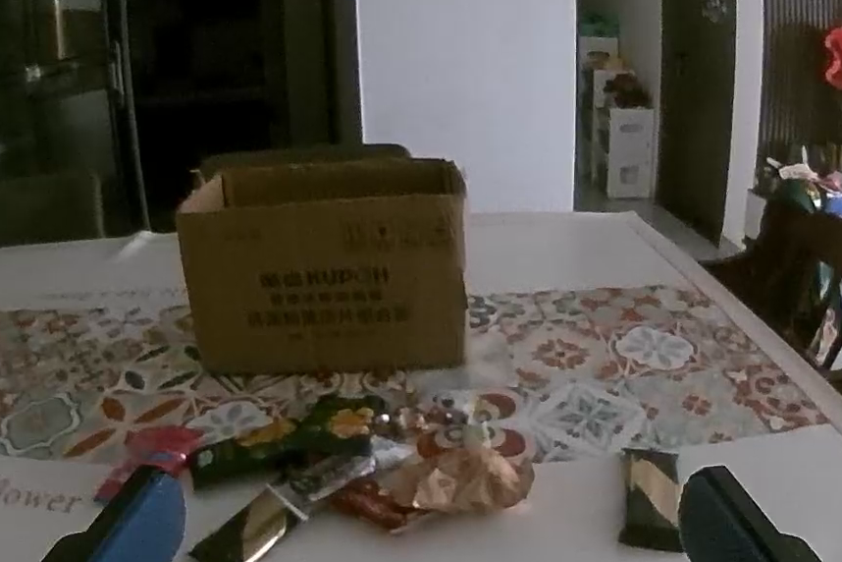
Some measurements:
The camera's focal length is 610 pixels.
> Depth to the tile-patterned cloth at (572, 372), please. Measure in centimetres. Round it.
Approximately 50cm.
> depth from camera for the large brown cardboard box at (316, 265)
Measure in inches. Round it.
Depth: 18in.
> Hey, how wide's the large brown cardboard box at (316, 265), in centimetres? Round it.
Around 23cm, I'd say.
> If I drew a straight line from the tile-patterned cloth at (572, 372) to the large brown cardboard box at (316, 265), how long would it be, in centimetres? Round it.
Looks like 23cm.
